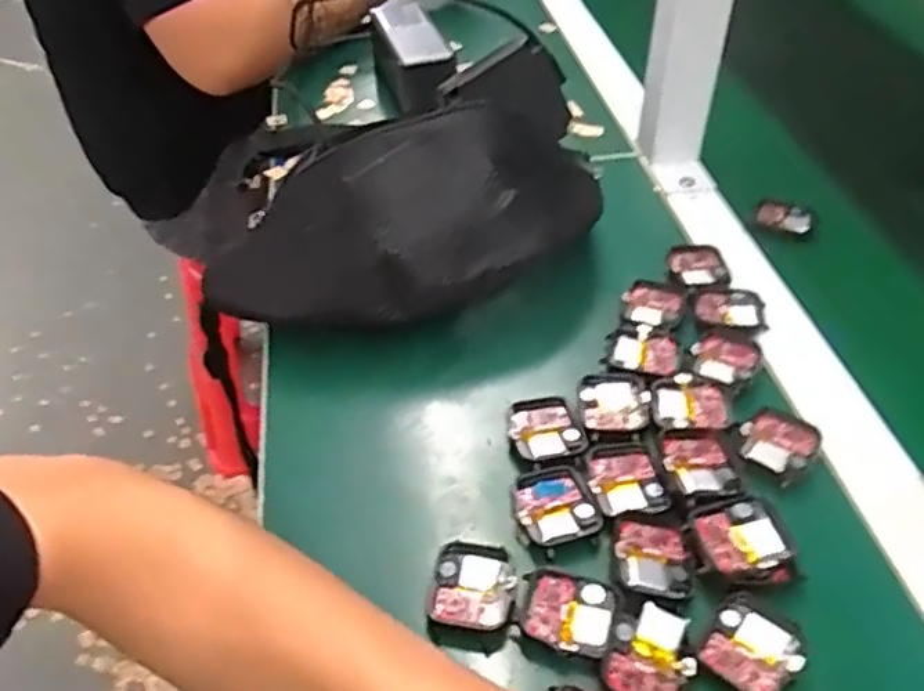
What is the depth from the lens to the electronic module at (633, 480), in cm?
40.6
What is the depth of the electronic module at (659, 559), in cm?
37.4
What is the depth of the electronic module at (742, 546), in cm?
37.1
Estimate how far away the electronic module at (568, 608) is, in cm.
35.4
